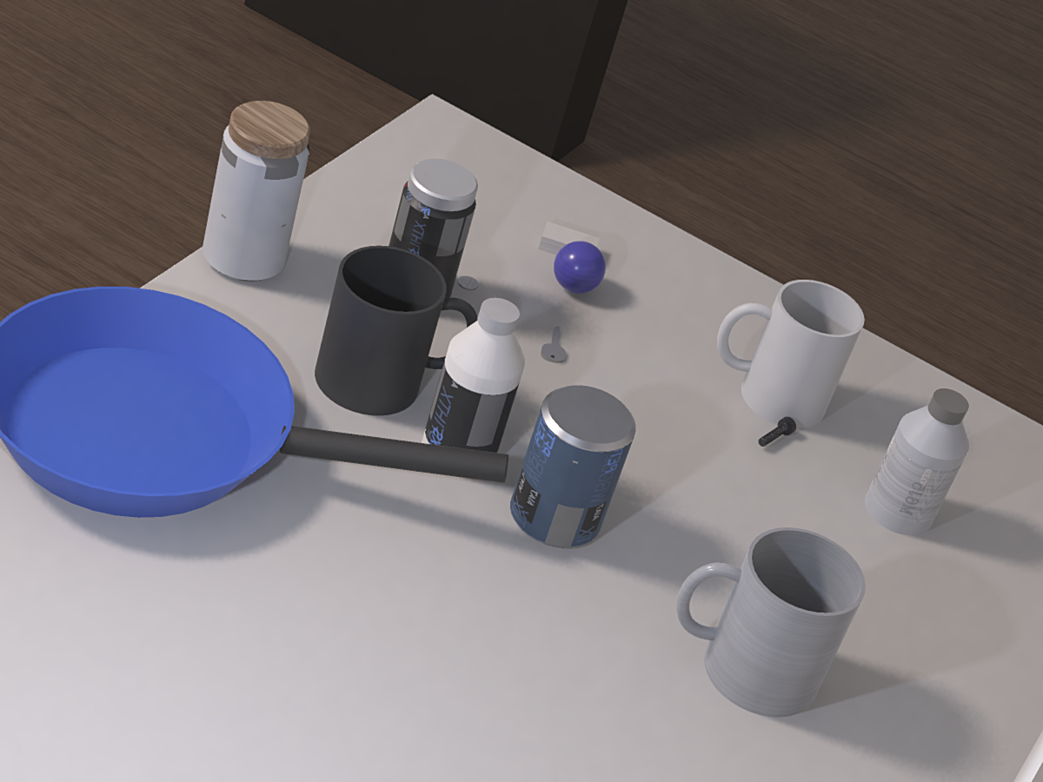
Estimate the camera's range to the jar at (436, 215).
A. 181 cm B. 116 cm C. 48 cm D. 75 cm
A
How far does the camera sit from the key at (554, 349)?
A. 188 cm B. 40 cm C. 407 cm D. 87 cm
A
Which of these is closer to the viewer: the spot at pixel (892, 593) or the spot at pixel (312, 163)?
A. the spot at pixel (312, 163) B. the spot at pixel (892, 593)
B
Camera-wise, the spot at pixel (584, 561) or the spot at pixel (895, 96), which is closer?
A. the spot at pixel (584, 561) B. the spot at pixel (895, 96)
A
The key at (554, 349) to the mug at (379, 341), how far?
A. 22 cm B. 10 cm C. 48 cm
A
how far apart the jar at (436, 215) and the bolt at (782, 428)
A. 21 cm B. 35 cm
B
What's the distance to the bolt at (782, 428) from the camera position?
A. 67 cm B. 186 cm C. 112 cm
B
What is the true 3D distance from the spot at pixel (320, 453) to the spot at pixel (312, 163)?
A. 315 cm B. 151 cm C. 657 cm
B
